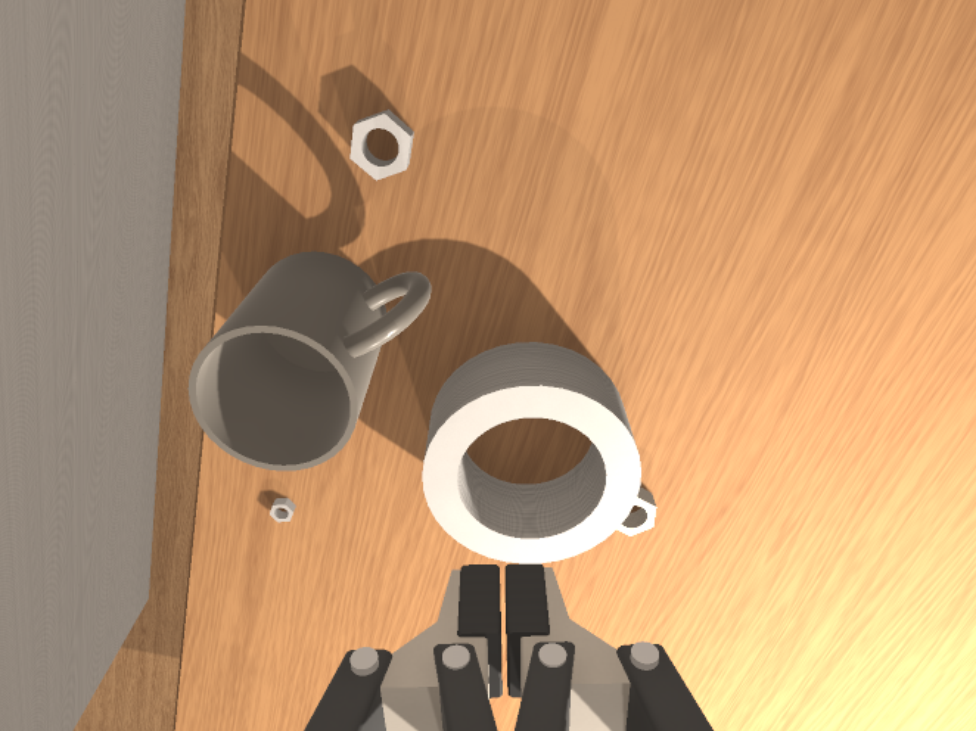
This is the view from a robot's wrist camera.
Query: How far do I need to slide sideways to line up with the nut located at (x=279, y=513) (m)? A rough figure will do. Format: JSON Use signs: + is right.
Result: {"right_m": -0.13}
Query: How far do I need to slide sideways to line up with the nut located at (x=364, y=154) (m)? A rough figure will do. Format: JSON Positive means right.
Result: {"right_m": -0.06}
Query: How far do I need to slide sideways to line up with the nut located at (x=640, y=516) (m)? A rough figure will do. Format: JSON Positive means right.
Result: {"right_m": 0.09}
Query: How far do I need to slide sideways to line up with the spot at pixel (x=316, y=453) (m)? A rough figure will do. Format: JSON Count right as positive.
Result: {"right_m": -0.08}
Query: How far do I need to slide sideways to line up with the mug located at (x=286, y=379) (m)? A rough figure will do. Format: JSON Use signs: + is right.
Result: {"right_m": -0.11}
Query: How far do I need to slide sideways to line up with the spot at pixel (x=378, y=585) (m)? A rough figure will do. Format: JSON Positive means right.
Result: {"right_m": -0.07}
